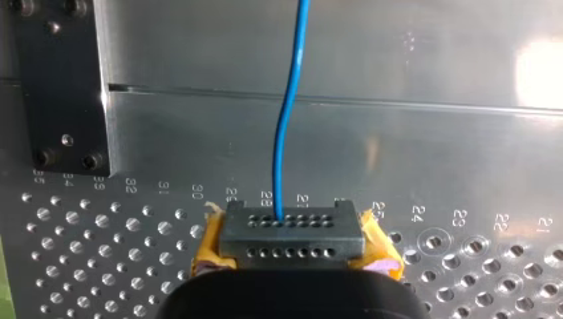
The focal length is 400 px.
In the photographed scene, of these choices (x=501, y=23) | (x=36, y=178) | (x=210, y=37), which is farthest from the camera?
(x=36, y=178)

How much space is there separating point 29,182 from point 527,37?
0.277 meters

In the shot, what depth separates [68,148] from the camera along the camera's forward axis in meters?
0.226

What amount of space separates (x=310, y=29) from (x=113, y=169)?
5.21 inches

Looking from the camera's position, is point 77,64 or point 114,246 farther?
point 114,246

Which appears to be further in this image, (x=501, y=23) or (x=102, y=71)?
(x=102, y=71)

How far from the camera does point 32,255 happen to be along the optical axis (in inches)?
10.22

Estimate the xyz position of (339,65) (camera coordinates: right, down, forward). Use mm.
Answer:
(27, -50, 192)

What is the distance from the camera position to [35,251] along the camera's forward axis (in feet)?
0.848

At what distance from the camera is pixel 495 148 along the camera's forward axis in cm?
19.0

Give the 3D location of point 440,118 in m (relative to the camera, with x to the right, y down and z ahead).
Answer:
(0.075, -0.025, 0.191)

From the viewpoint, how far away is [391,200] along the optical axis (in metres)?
0.207

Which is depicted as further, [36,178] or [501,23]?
[36,178]

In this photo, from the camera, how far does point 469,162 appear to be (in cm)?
19.4

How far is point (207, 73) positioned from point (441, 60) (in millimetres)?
113

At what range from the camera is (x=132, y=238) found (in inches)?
9.52

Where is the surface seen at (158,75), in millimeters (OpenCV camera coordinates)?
(-65, -50, 209)

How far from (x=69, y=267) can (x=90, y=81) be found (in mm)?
123

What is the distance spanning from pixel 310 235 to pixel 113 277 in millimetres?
191

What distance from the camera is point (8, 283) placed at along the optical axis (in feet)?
0.886

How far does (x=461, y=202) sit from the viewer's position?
201mm

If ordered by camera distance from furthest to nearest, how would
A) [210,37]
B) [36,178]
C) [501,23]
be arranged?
1. [36,178]
2. [210,37]
3. [501,23]
